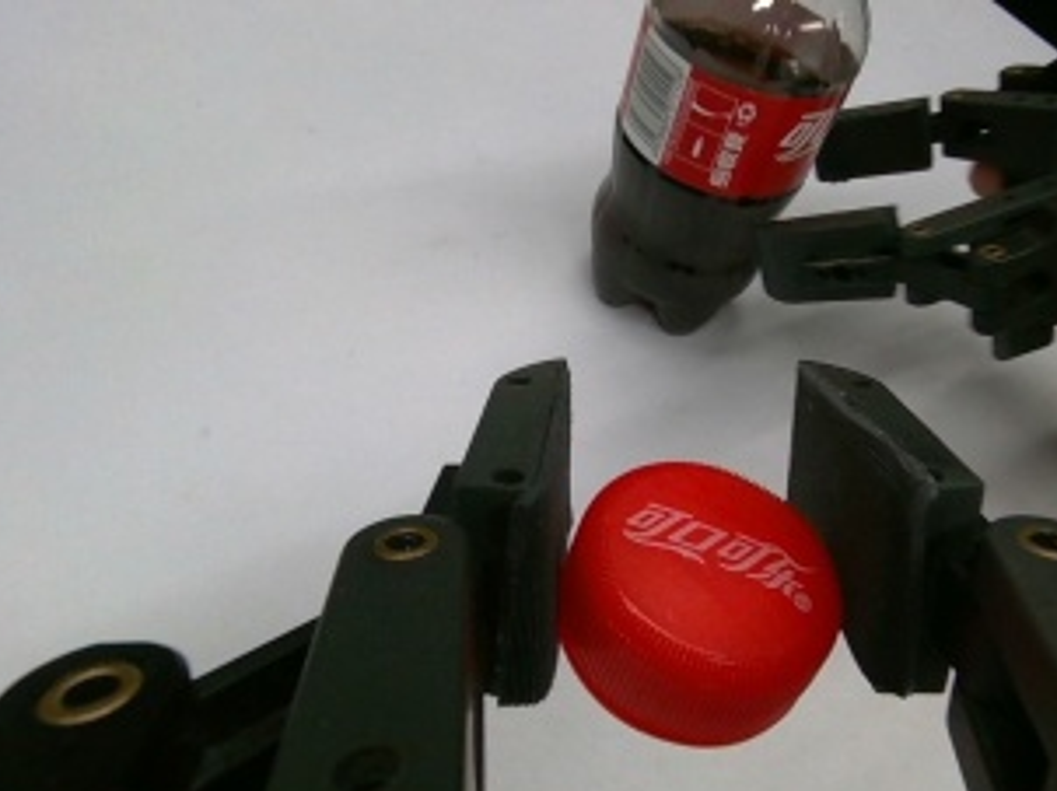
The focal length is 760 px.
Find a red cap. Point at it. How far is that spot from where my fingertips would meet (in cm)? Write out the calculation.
Where the fingertips would meet: at (695, 470), depth ≈ 11.4 cm
Red cap: at (701, 596), depth ≈ 8.4 cm
Ahead = object depth - fingertip depth = 8.4 - 11.4 = -3.0 cm
Right of the fingertips ≈ -0.2 cm
Down from the fingertips ≈ 1.2 cm
Distance = sqrt(ahead^2 + right^2 + down^2) = sqrt((-3.0)^2 + (-0.2)^2 + 1.2^2) = 3.2 cm
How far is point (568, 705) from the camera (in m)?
0.19
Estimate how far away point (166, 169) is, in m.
0.25
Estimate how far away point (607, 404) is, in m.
0.24
